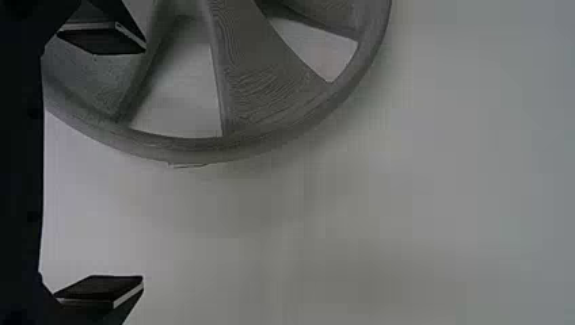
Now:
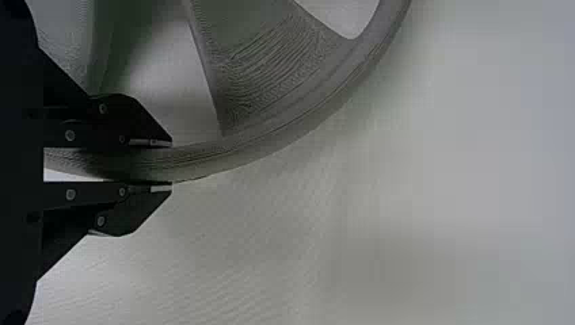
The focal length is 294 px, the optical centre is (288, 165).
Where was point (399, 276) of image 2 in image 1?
[356, 248]
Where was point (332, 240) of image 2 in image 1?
[305, 220]
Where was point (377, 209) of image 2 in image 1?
[339, 196]
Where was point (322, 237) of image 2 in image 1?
[296, 218]
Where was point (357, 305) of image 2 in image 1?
[324, 270]
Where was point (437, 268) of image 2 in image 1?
[386, 241]
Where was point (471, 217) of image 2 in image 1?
[411, 201]
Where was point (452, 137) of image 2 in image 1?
[396, 140]
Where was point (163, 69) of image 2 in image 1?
[172, 91]
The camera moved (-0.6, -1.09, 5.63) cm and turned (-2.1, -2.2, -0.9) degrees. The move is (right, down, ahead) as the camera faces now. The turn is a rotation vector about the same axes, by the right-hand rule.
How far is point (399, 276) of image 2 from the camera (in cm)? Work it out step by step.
Same point in image 1: (356, 248)
Lens distortion: small
With the camera's turn undone = (356, 248) rotated by (2.1, 2.2, 0.9) degrees = (366, 238)
Parallax in y = 238 - 276 = -38 px
Pixels from centre = 238 - 165 = 73 px
Depth = (focal length · move down - pixels from centre · move ahead) / parallax = (294 · (-1.09) - 73 · 5.63) / (-38) = (-320.46 - 410.99) / (-38) = -731.45 / (-38) = 19.2 cm
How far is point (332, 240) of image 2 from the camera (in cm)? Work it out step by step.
Same point in image 1: (305, 220)
Lens distortion: small
With the camera's turn undone = (305, 220) rotated by (2.1, 2.2, 0.9) degrees = (315, 209)
Parallax in y = 209 - 240 = -31 px
Pixels from centre = 209 - 165 = 44 px
Depth = (focal length · move down - pixels from centre · move ahead) / parallax = (294 · (-1.09) - 44 · 5.63) / (-31) = (-320.46 - 247.72) / (-31) = -568.18 / (-31) = 18.3 cm
